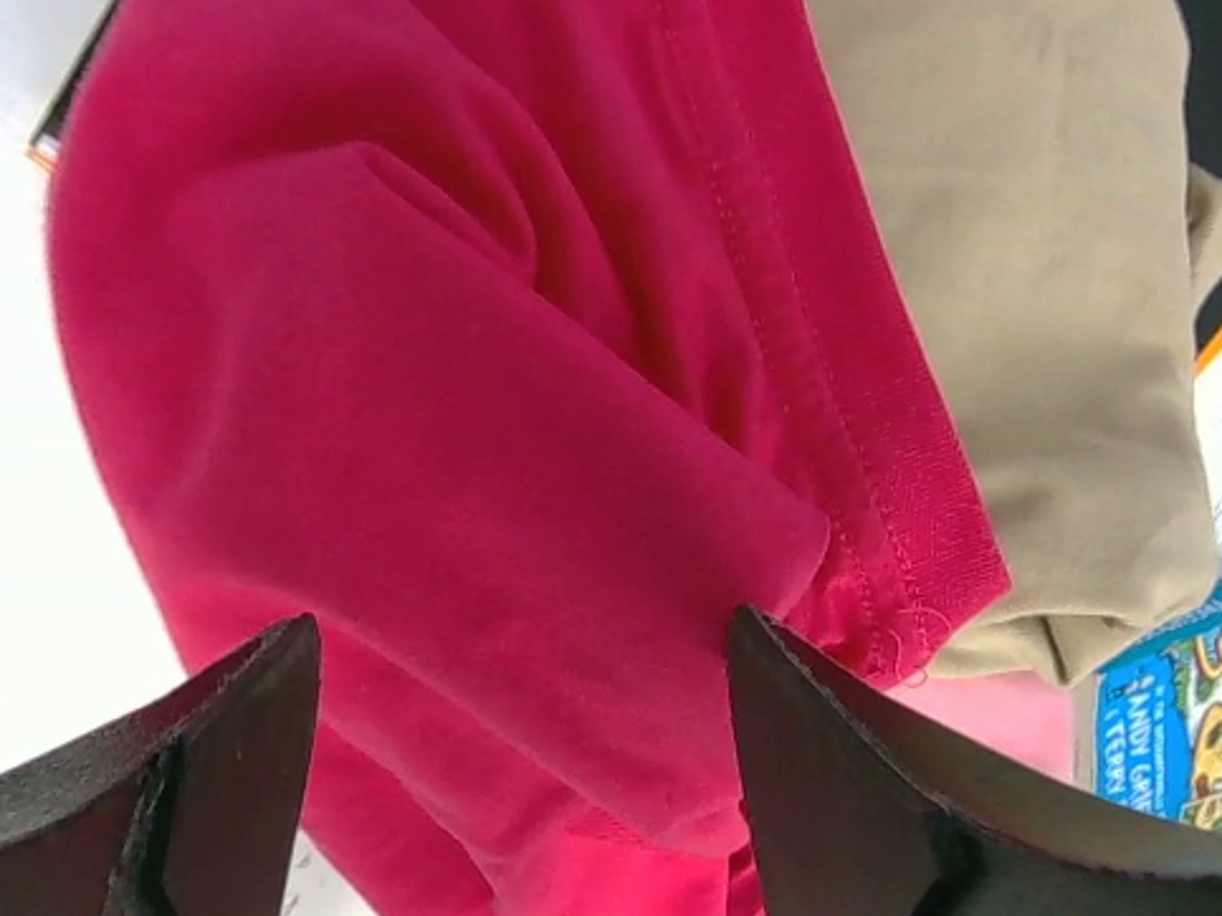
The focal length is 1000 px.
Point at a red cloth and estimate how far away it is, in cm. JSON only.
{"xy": [484, 330], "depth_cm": 14.6}
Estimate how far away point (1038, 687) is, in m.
0.25
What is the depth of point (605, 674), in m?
0.15
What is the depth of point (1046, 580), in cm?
19.0
